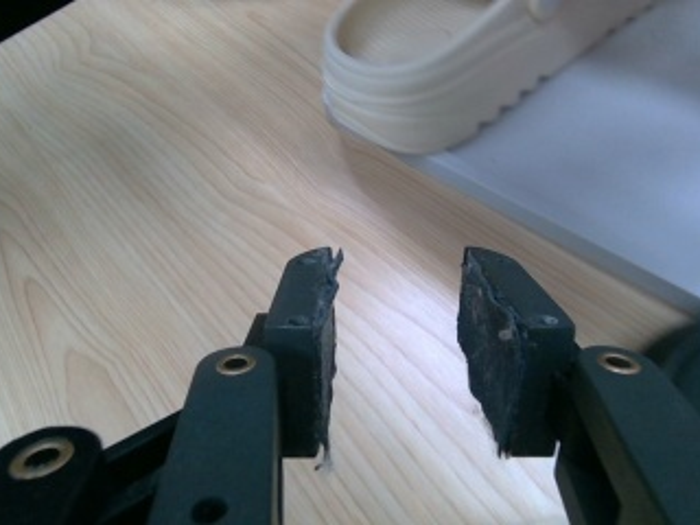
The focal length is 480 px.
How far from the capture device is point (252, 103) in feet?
1.00

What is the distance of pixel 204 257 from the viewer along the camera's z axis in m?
0.25

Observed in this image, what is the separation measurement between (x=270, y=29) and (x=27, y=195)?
0.20 m

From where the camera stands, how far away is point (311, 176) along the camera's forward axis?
26.2 cm

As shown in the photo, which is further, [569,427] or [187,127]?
[187,127]

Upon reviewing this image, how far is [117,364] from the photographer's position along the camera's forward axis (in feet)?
0.73

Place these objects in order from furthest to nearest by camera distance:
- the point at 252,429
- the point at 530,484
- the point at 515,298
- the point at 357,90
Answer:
the point at 357,90 > the point at 530,484 > the point at 515,298 > the point at 252,429

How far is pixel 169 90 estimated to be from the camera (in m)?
0.33

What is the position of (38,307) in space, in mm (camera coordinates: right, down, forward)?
(-163, 23, 250)

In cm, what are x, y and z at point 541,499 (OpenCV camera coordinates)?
(6.7, 8.3, 16.3)

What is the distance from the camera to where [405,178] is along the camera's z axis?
9.82 inches

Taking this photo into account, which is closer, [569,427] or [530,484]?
[569,427]

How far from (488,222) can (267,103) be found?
0.16 m

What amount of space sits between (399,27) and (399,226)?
0.342ft

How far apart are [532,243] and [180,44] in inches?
11.62

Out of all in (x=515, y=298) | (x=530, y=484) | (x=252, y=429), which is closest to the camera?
(x=252, y=429)

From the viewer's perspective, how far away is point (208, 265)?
24.3 cm

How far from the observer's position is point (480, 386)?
93 millimetres

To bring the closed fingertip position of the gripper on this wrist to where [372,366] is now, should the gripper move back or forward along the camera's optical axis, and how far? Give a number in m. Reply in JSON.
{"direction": "forward", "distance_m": 0.088}

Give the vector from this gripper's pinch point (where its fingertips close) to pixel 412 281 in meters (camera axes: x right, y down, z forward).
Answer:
(0.017, 0.002, 0.105)

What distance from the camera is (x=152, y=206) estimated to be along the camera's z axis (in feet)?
0.90

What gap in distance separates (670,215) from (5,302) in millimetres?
329

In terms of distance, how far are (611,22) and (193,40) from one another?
280mm

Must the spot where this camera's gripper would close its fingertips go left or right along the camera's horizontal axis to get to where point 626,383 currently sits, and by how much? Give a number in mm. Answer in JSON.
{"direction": "right", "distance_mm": 27}

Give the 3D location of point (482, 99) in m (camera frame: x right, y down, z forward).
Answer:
(0.063, -0.078, 0.226)

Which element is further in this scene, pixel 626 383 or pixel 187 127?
pixel 187 127

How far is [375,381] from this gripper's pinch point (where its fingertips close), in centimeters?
9.4
